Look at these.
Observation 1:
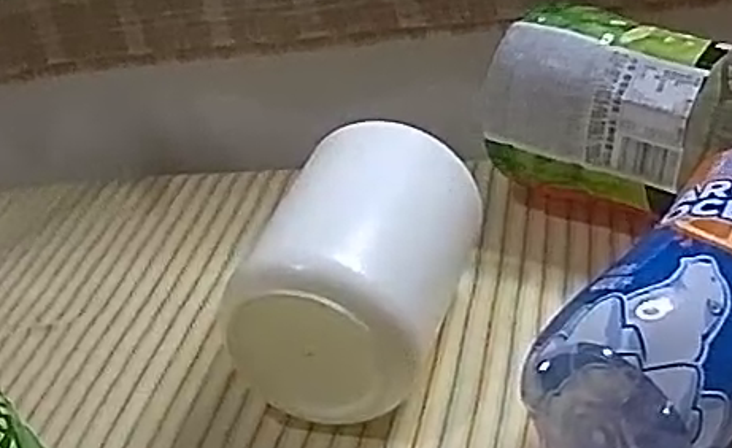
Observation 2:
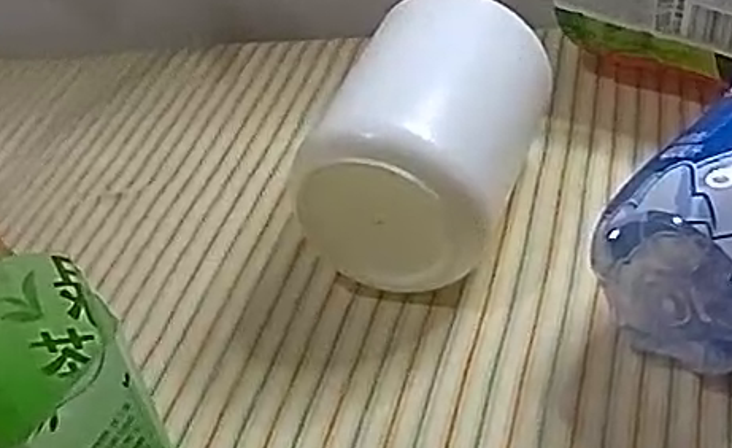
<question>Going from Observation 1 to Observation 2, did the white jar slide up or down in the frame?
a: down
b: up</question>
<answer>b</answer>
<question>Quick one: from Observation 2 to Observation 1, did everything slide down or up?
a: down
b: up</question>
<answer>a</answer>
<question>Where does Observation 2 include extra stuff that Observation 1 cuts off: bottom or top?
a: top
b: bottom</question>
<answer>b</answer>
